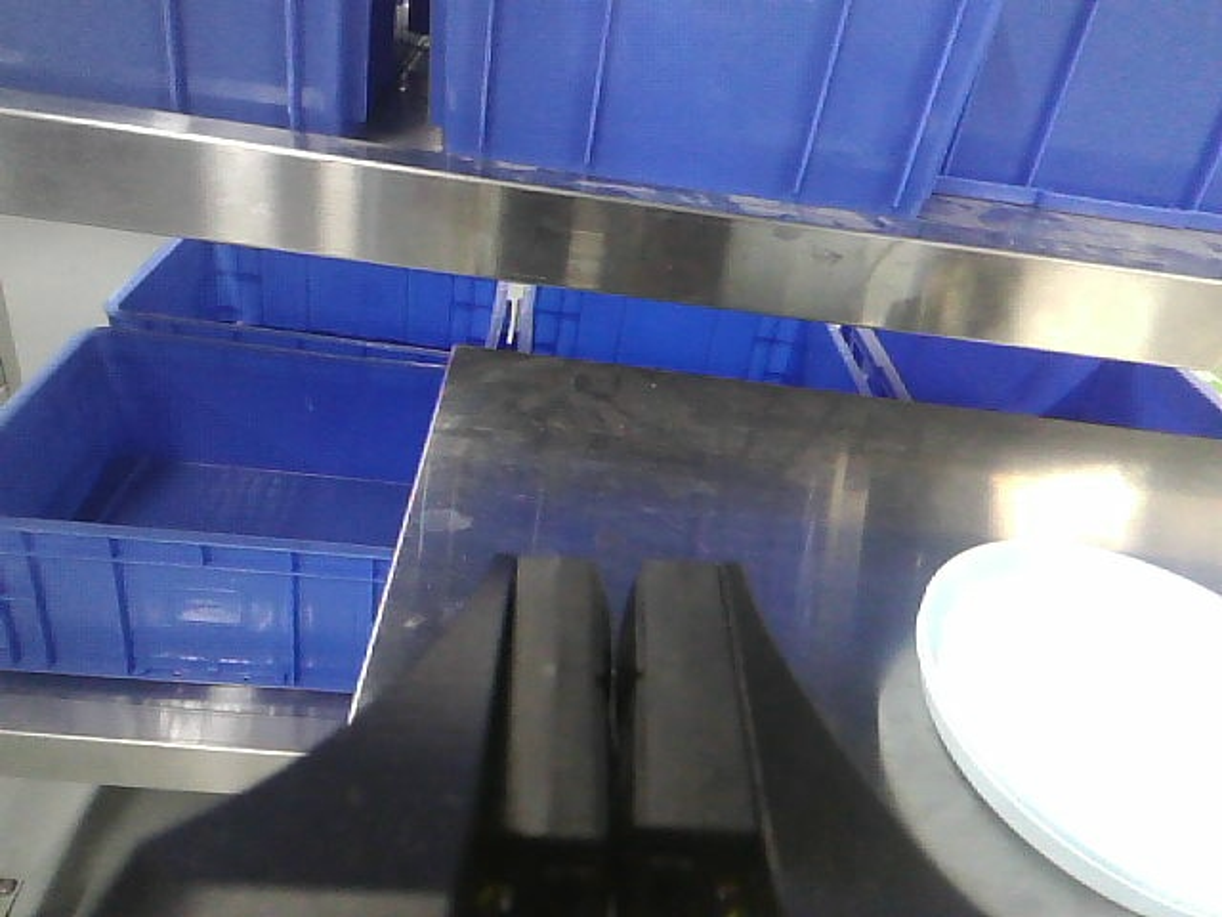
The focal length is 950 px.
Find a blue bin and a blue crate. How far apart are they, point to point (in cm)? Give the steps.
Blue bin: pixel (205, 491), depth ≈ 105.6 cm
Blue crate: pixel (778, 100), depth ≈ 57.0 cm
Offset across the image ≈ 60.3 cm
Depth offset = 105.6 − 57.0 = 48.6 cm
Straight-line distance = √(offset across the image² + depth offset²) = √(60.3² + 48.6²) = 77.4 cm
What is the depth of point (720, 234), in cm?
54.3
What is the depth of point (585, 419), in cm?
52.7
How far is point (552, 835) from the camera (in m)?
0.078
